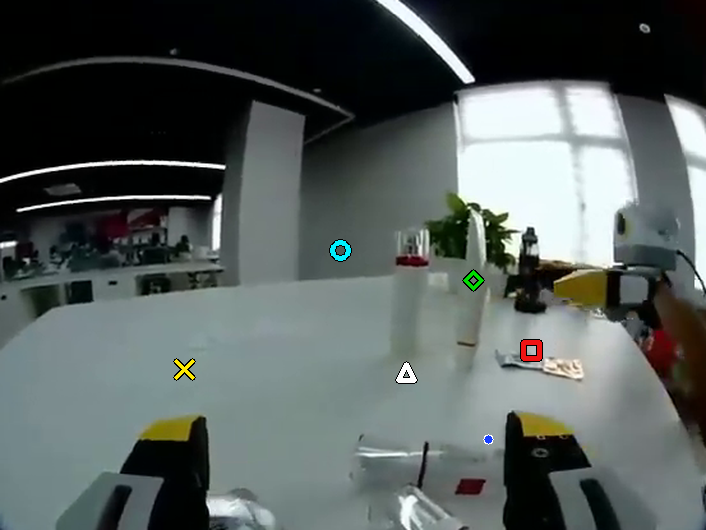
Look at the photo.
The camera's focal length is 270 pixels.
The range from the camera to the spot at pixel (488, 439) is 6.3 inches.
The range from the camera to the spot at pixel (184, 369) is 10.2 inches.
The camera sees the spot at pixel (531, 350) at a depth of 13.9 inches.
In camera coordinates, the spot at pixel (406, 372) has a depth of 11.7 inches.
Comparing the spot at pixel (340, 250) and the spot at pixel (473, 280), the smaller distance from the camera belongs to the spot at pixel (473, 280).
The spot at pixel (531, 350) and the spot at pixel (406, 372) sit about 9.2 inches from each other.
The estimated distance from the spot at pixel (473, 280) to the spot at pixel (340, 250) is 123.1 inches.
